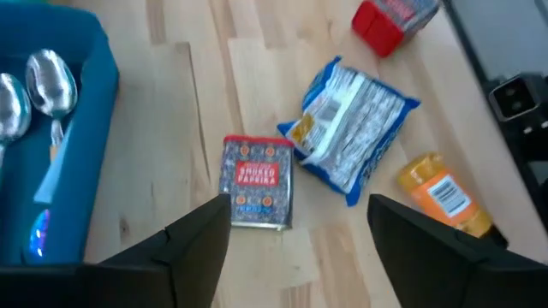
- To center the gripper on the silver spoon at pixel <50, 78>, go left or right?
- Easy: left.
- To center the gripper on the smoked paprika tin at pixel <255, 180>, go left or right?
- Easy: left.
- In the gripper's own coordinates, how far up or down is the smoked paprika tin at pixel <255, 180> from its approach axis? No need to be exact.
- It's 5 cm down.
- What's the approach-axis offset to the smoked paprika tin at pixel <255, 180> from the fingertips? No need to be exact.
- The smoked paprika tin at pixel <255, 180>: 12 cm.
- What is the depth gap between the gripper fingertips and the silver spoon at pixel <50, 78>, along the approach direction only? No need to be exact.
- 17 cm from the fingertips.
